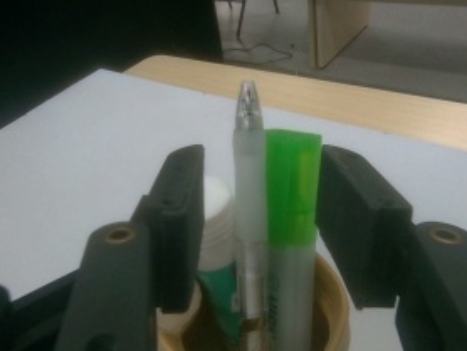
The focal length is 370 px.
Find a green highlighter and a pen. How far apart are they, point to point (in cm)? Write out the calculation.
Green highlighter: at (293, 162), depth ≈ 10.7 cm
Pen: at (249, 136), depth ≈ 9.6 cm
Gap across the image ≈ 1.5 cm
Depth gap = 10.7 - 9.6 = 1.1 cm
Straight-line distance = √(gap across the image² + depth gap²) = √(1.5² + 1.1²) = 1.9 cm
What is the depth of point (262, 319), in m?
0.134
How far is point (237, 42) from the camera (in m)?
2.234
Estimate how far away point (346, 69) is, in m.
1.829
